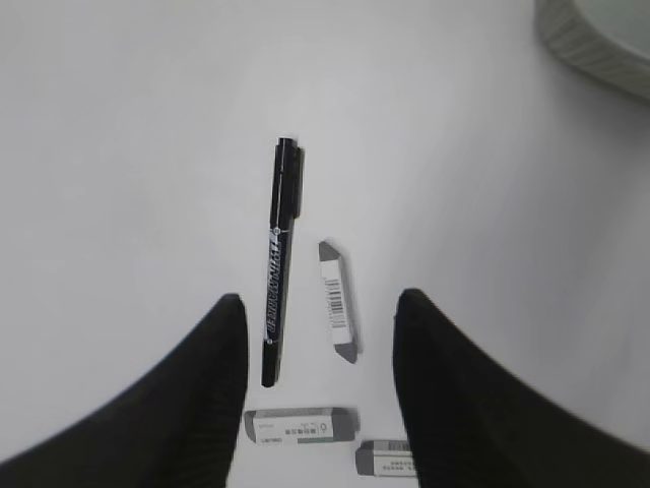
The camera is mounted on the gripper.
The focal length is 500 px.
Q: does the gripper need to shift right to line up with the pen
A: No.
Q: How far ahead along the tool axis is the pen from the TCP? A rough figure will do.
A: Around 13 cm.
